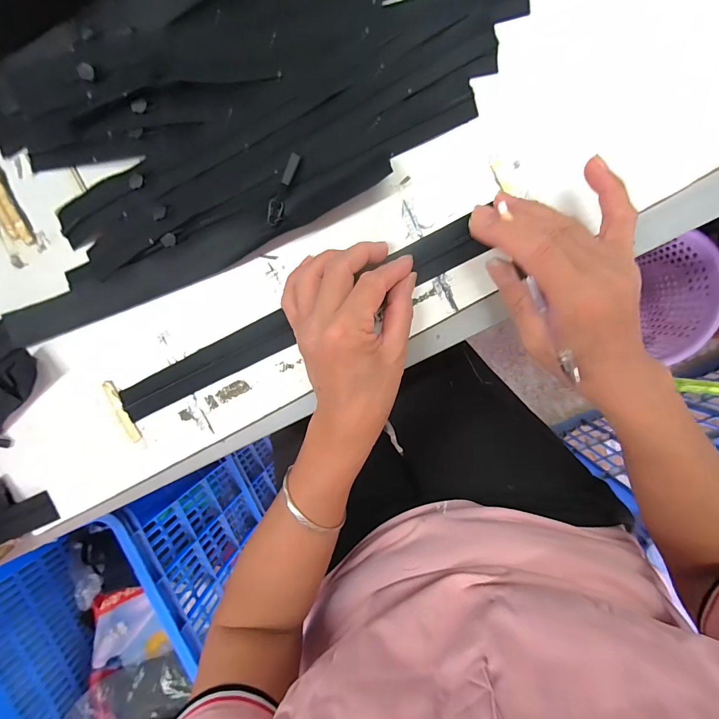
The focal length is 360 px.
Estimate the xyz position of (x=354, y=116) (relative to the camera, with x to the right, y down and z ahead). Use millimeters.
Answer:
(-4, -179, 263)

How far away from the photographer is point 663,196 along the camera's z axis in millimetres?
248

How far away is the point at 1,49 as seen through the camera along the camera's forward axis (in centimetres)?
26.9

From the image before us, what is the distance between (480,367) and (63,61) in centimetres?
46.0

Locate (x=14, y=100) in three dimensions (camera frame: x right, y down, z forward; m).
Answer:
(-0.281, -0.210, 0.290)

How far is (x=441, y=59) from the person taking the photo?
25.1 centimetres

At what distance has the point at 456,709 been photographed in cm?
19.6

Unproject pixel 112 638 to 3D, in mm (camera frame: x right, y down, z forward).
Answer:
(-488, 552, 704)

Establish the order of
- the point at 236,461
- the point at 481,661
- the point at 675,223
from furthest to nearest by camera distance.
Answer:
the point at 236,461
the point at 675,223
the point at 481,661

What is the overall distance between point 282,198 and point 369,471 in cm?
33.6

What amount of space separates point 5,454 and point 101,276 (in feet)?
0.66

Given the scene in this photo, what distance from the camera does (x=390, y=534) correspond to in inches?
14.24

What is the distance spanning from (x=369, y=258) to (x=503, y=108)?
5.58 inches

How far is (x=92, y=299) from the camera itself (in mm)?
304

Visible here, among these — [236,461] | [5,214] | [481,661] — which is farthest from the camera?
[236,461]

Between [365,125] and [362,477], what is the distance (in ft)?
1.25

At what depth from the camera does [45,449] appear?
0.33 meters

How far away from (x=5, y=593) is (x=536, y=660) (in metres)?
0.91

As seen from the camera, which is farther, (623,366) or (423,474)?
(423,474)

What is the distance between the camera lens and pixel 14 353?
31.6 cm

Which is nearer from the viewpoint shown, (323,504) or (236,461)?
(323,504)

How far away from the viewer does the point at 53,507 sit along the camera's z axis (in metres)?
0.34

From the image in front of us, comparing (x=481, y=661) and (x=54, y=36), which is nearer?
(x=481, y=661)
